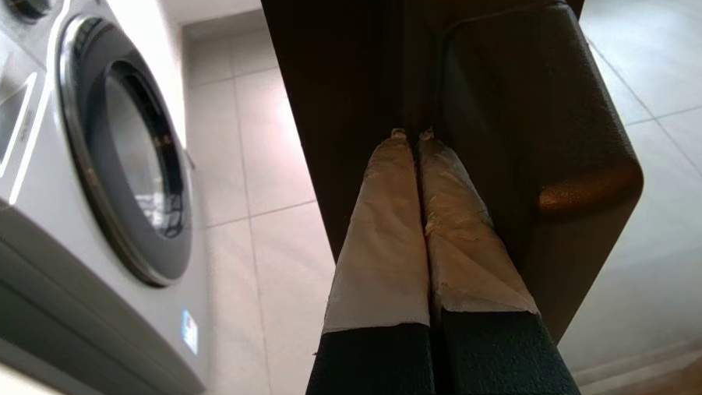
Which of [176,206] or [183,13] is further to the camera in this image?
[183,13]

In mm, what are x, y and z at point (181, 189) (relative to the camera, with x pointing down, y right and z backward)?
(-17, -359, -1100)

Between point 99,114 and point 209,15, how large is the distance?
1271mm

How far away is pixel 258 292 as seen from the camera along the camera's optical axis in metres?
1.282

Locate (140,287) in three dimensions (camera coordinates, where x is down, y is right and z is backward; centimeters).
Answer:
(14.4, -33.4, -82.6)

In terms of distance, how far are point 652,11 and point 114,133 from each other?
6.135 ft

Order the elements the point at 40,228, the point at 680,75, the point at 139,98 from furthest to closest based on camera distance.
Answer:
1. the point at 680,75
2. the point at 139,98
3. the point at 40,228

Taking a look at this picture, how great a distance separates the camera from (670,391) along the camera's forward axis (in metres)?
1.033

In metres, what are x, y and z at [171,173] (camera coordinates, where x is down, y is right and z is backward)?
(-0.052, -0.381, -1.097)

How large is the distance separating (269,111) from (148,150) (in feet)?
2.304

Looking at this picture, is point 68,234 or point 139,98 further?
point 139,98

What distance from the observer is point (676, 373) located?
1058 millimetres

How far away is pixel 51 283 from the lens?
668 mm

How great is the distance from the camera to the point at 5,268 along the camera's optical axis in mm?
626

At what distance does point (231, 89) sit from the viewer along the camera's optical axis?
5.792 ft

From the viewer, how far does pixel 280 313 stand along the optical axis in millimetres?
1242

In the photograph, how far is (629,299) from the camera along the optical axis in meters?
1.181

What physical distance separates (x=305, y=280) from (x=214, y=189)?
1.404ft

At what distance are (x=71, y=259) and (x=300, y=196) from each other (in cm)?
83.4

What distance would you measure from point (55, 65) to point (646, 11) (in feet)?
6.329

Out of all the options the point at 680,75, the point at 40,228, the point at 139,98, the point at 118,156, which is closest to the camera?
the point at 40,228

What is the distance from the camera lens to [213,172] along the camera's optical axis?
1.546m

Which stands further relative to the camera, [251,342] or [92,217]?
[251,342]
